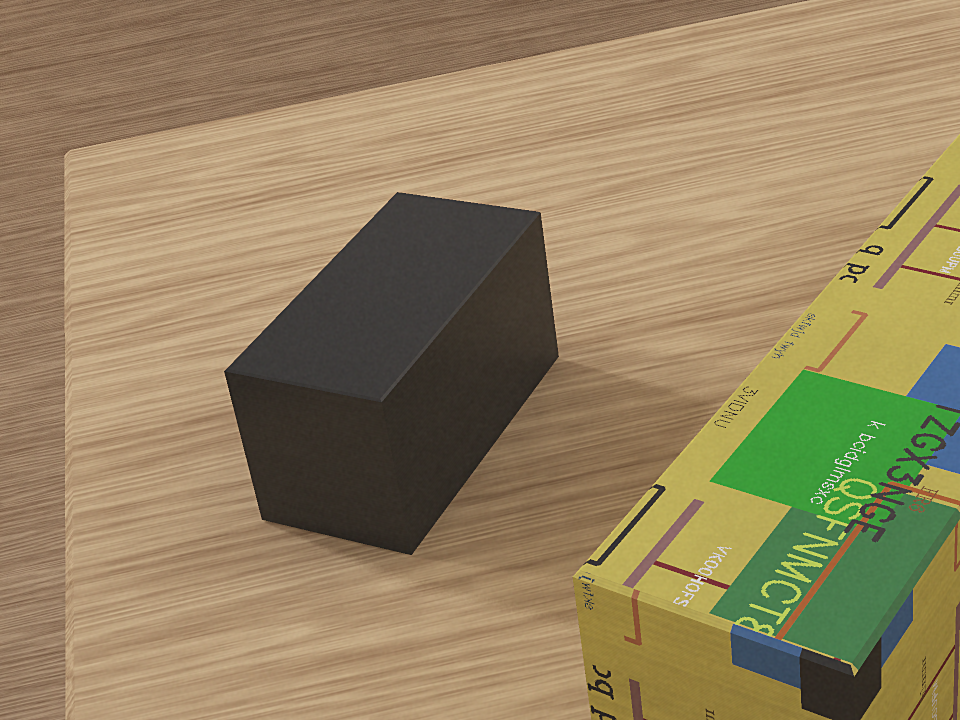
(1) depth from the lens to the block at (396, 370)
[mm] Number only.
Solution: 295
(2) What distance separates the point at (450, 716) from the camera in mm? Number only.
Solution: 275
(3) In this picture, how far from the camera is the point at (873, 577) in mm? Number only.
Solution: 218
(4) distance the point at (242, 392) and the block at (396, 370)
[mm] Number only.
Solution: 27
